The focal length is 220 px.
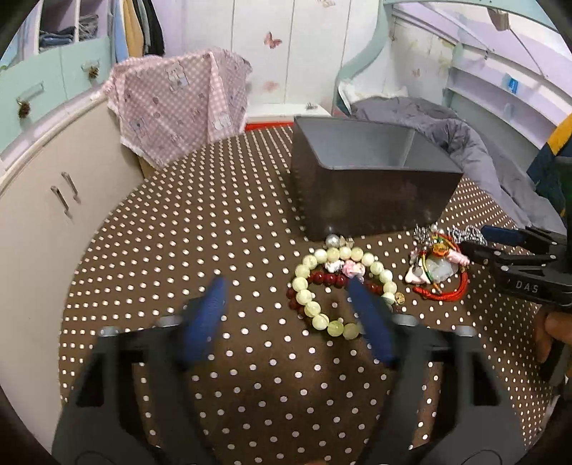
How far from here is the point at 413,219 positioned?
17.6 cm

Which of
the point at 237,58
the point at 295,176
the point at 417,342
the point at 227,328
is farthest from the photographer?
the point at 237,58

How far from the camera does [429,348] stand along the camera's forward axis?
0.054 meters

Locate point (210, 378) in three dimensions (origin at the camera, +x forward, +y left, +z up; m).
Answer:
(0.095, 0.043, -0.088)

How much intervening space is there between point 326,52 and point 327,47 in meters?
0.039

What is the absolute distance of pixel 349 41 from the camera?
3.772 ft

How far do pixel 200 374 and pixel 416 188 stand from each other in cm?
19.3

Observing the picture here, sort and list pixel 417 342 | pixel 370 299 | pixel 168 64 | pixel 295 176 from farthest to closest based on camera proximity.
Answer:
1. pixel 168 64
2. pixel 295 176
3. pixel 370 299
4. pixel 417 342

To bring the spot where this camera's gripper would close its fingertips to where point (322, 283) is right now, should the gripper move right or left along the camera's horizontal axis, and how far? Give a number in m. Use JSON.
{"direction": "right", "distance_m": 0.024}

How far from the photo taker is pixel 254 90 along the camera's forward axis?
1.361m

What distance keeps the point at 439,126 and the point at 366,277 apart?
1152 millimetres

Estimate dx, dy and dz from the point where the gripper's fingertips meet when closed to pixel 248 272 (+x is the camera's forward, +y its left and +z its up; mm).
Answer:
(18, 27, -1)

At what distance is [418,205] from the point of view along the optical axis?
163mm

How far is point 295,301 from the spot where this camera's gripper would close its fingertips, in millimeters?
17

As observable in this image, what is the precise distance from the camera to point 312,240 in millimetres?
173

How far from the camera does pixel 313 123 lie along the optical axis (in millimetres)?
192

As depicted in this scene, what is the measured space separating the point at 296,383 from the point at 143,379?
3.60 inches

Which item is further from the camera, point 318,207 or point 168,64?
point 168,64

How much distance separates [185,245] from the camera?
0.160m

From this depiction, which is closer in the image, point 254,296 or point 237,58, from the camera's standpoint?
point 254,296

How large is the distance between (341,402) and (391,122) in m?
1.326

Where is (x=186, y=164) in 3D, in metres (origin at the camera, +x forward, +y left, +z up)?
(0.245, 0.123, 0.070)

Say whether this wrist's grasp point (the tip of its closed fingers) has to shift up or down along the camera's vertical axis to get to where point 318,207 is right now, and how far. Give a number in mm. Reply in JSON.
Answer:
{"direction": "up", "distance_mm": 44}

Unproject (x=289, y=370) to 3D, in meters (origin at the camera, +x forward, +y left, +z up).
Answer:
(0.103, -0.001, -0.083)

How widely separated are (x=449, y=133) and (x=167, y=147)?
4.379 ft

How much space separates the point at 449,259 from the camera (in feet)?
0.484

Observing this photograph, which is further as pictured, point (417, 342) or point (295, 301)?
point (295, 301)
